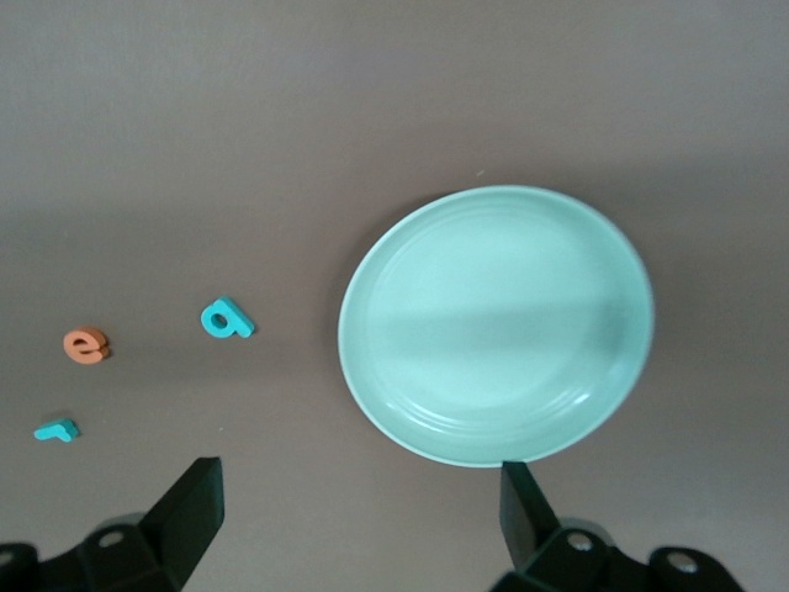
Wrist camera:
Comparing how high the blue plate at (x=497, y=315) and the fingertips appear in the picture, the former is higher.
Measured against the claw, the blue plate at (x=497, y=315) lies right.
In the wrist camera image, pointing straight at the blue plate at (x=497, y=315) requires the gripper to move up.
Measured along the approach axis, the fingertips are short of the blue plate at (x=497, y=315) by 161 mm.
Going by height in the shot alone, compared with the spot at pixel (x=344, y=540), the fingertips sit higher.
